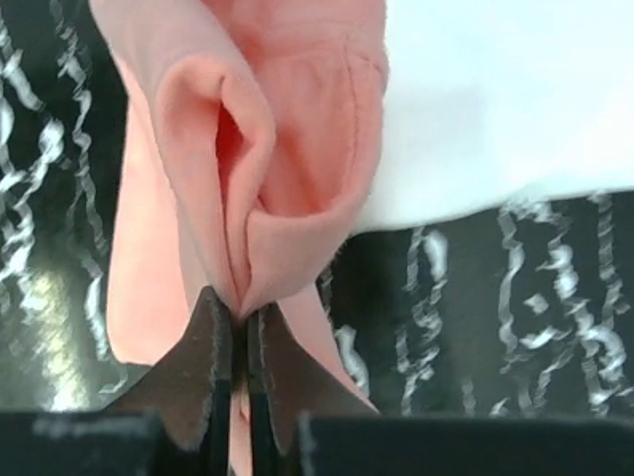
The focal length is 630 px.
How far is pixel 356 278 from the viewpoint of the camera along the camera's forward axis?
0.36 metres

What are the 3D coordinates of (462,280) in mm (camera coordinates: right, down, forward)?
(82, 24, 368)

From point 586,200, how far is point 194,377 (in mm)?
325

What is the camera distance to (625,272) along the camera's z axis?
0.37 metres

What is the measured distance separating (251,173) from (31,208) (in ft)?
0.85

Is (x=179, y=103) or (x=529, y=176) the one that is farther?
(x=529, y=176)

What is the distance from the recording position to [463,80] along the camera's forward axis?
31.9cm

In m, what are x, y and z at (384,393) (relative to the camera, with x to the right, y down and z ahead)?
(0.038, 0.091, 0.376)

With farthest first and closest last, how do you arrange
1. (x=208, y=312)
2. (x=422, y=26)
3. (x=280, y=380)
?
(x=422, y=26) → (x=208, y=312) → (x=280, y=380)

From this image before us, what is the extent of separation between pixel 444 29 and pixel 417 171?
0.235ft

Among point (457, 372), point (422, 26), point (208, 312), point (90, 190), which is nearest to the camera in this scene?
point (208, 312)

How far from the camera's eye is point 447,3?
315mm

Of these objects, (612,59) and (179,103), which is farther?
(612,59)

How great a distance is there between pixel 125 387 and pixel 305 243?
270 mm

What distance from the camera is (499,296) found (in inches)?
14.61

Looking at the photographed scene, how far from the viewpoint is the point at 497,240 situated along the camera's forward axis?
36.6cm

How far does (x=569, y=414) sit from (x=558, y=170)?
152 mm

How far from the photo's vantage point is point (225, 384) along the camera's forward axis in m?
0.09

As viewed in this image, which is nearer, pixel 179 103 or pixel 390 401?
pixel 179 103

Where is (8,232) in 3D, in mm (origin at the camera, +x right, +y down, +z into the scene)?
(-178, -3, 345)

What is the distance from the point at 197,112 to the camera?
0.427 feet

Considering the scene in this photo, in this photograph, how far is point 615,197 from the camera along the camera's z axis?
367 millimetres

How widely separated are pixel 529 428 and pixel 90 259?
345 mm
